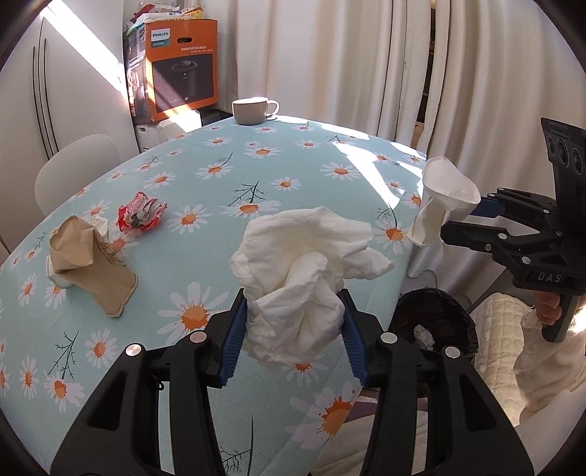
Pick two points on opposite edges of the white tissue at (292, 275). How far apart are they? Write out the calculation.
Actual span ≈ 5.6 cm
Endpoints: (243, 236), (342, 316)
Span in pixels = √((342 − 243)² + (316 − 236)²) = 127 px
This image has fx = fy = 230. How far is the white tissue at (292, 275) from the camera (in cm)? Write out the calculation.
Distance = focal length × actual span / span in pixels = 230 × 5.6 / 127 = 10.1 cm
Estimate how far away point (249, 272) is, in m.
0.096
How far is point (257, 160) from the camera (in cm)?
37.9
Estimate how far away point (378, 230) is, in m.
0.252
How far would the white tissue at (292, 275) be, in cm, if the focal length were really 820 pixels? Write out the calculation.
Distance = focal length × actual span / span in pixels = 820 × 5.6 / 127 = 36.2 cm
